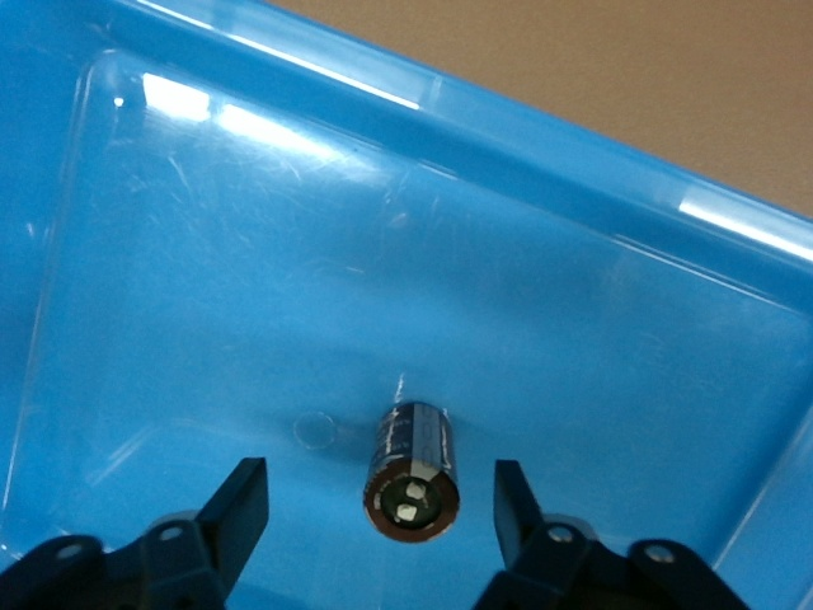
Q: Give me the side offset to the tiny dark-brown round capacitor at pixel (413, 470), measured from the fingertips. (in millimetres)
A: Right by 11 mm.
